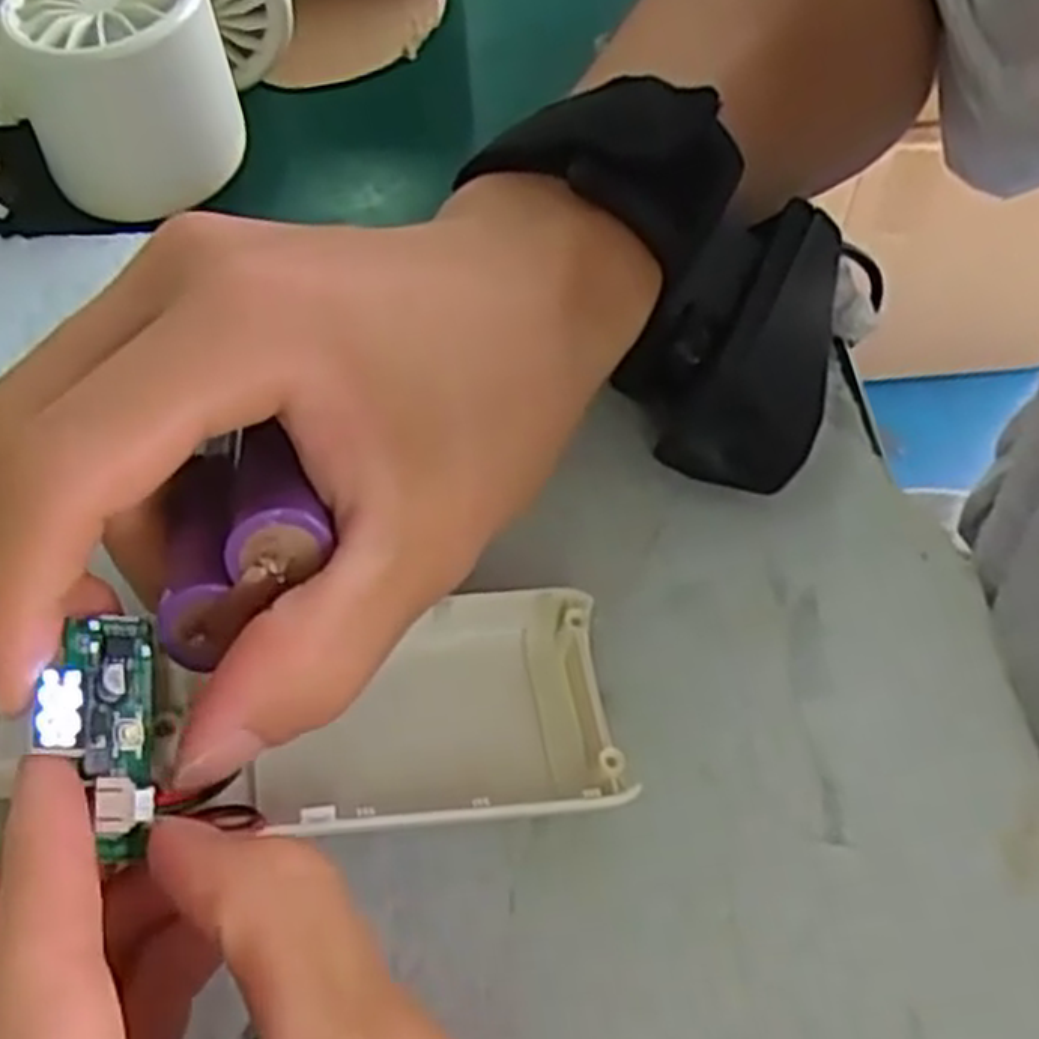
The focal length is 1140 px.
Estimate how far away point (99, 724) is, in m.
0.17
